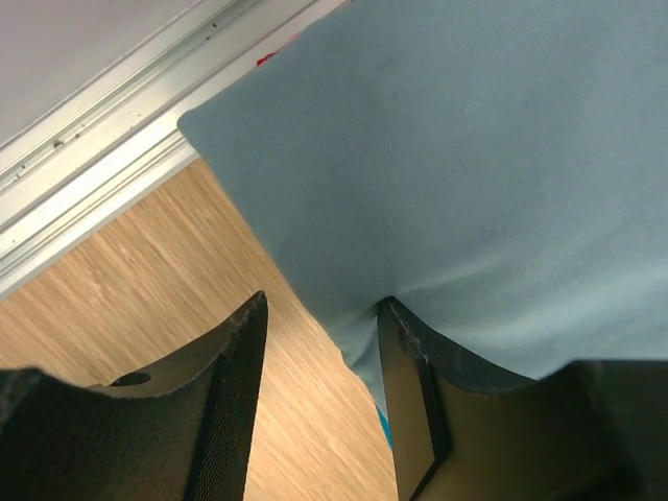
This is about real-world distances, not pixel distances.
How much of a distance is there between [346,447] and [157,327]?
0.440 ft

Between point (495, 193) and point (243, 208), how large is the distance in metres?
0.095

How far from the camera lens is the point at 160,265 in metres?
0.212

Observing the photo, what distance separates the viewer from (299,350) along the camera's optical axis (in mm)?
233

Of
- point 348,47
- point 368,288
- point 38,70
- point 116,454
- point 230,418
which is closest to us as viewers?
point 116,454

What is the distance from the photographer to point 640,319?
19.0cm

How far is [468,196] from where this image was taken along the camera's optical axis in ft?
0.513

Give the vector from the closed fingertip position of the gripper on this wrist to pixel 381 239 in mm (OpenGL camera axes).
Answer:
(21, 23, -5)

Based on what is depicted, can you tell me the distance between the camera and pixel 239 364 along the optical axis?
9.6cm

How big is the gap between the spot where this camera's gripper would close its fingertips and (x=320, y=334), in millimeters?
88

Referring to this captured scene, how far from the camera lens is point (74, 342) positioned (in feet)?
0.705

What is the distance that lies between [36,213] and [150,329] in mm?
80

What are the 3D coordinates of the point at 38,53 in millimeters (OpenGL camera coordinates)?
(-131, 88, -179)

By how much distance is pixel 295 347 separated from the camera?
0.761ft

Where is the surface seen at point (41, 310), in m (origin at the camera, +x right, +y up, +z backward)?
(-0.152, -0.030, -0.209)

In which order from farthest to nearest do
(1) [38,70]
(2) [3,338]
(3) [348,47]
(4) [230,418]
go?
(2) [3,338] > (1) [38,70] > (3) [348,47] > (4) [230,418]

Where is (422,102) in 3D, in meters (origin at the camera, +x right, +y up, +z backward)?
(0.031, 0.053, -0.144)

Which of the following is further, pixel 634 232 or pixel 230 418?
pixel 634 232

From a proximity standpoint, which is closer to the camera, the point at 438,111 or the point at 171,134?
the point at 438,111

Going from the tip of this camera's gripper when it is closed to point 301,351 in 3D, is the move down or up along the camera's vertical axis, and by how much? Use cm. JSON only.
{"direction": "down", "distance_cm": 3.8}

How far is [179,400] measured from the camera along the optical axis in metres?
0.060

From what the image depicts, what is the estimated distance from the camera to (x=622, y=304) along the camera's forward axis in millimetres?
184

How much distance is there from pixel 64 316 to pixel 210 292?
7.6 cm

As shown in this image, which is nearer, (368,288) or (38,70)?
(368,288)

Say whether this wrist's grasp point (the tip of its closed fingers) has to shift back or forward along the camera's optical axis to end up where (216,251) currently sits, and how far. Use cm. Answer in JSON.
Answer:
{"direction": "forward", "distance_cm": 6.4}

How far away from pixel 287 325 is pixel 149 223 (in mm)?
90

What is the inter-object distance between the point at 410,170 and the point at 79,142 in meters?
0.159
